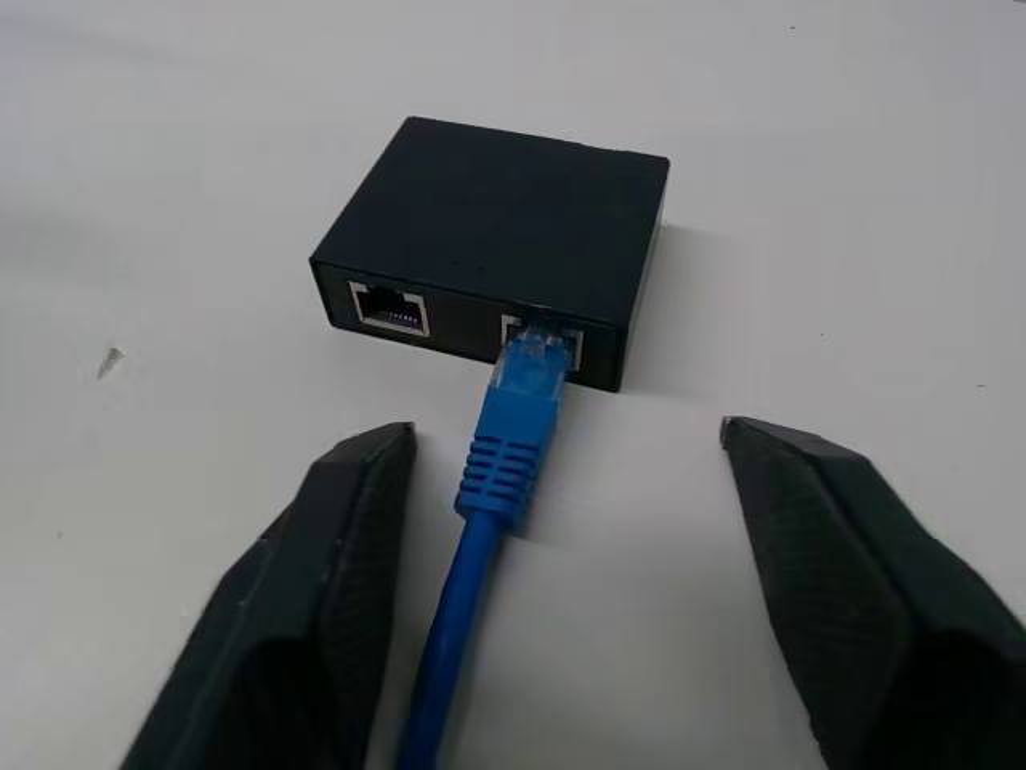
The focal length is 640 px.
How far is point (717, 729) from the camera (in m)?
0.083
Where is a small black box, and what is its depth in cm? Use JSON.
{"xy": [475, 233], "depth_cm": 11.0}
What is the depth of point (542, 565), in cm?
9.6
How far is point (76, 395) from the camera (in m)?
0.114
